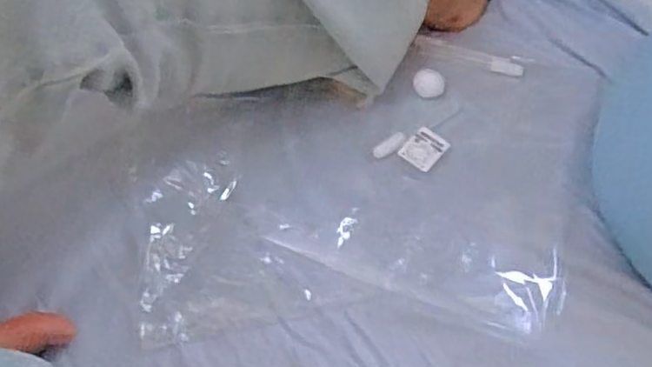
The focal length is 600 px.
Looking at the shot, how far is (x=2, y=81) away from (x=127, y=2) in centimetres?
8.1

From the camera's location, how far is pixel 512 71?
1.961ft

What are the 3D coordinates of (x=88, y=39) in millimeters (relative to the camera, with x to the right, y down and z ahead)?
(-125, -76, 318)

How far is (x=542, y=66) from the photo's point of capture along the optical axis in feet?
1.99

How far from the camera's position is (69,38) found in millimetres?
313

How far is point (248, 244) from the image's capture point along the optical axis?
1.513 feet

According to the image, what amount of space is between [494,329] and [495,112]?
0.22 m

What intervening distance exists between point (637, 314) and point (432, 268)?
0.498 ft

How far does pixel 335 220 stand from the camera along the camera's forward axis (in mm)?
480

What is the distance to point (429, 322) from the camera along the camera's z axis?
430mm

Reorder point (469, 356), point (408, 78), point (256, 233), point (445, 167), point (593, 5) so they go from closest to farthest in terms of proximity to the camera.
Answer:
point (469, 356) → point (256, 233) → point (445, 167) → point (408, 78) → point (593, 5)

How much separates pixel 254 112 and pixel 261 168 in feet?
0.21

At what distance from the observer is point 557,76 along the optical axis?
1.941ft

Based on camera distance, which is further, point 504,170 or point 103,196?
point 504,170

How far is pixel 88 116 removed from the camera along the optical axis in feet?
1.66

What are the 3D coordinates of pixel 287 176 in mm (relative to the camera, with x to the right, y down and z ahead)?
(-32, -5, 503)

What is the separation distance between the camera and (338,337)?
0.42m

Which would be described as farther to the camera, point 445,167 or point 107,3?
point 445,167

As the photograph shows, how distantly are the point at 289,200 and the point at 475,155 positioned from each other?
0.560ft

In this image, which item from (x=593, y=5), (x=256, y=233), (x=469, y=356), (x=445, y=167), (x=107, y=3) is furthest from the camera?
(x=593, y=5)

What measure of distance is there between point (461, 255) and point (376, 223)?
7.0cm

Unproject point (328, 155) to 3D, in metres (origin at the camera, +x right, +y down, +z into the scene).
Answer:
(0.002, -0.024, 0.521)

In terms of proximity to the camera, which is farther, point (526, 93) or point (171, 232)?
point (526, 93)
